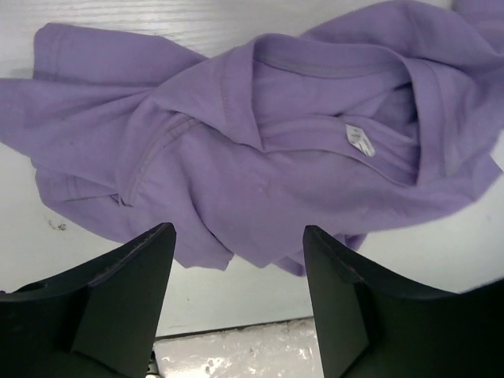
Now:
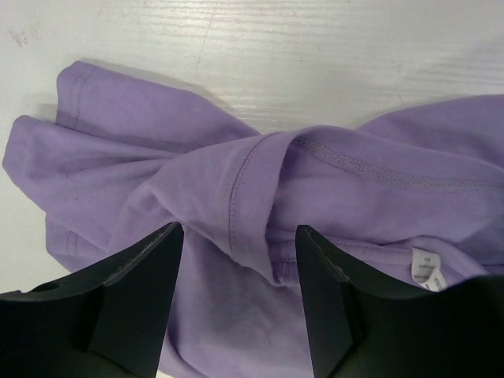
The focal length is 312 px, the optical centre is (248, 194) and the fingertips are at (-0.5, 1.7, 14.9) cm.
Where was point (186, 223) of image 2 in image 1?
[191, 117]
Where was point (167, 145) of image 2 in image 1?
[146, 84]
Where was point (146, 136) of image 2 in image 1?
[126, 79]
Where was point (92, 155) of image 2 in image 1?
[80, 101]
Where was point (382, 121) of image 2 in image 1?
[306, 34]
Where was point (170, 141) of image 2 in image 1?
[147, 81]
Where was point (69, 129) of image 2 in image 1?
[54, 82]
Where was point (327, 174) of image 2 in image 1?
[278, 74]
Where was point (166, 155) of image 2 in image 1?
[148, 88]
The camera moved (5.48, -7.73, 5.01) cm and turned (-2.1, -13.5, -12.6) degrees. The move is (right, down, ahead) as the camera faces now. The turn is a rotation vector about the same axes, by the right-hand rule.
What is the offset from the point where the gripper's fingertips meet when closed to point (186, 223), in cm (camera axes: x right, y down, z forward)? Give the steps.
In image 1: (191, 117)
Lens distortion: small
Without the rotation = (191, 117) rotated by (2.1, 13.5, 12.6) degrees = (284, 103)
Parallax in y = 103 - 223 = -120 px
Pixels from centre = 103 - 194 = -91 px
Depth = (focal length * move down - pixels from centre * move ahead) / parallax = (312 * (-7.73) - (-91) * 5.01) / (-120) = (-2411.76 - (-455.91)) / (-120) = -1955.85 / (-120) = 16.3 cm
Right of the camera = (x - centre x) * depth / focal length = (186 - 248) * 16.3 / 312 = -3.2 cm
Down from the camera = (y - centre y) * depth / focal length = (223 - 194) * 16.3 / 312 = 1.5 cm
From the fingertips = (right, down, depth) - fingertips = (-3.2, 1.5, 16.3) - (-0.5, 1.7, 14.9) = (-2.7, -0.2, 1.4) cm
If I closed now, would that point be between the fingertips? maybe
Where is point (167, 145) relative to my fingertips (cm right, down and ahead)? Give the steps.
In image 1: (146, 84)
Lens distortion: small
Without the rotation = (146, 84) rotated by (2.1, 13.5, 12.6) degrees = (248, 64)
Parallax in x = 248 - 167 = 81 px
Pixels from centre = 248 - 248 = 0 px
Depth = (focal length * move right - pixels from centre * move ahead) / parallax = (312 * 5.48 - 0 * 5.01) / 81 = (1709.76 - 0) / 81 = 1709.76 / 81 = 21.1 cm
Right of the camera = (x - centre x) * depth / focal length = (167 - 248) * 21.1 / 312 = -5.5 cm
Down from the camera = (y - centre y) * depth / focal length = (145 - 194) * 21.1 / 312 = -3.3 cm
From the fingertips = (right, down, depth) - fingertips = (-5.5, -3.3, 21.1) - (-0.5, 1.7, 14.9) = (-5.0, -5.0, 6.2) cm
If I closed now, would that point be between the fingertips? no
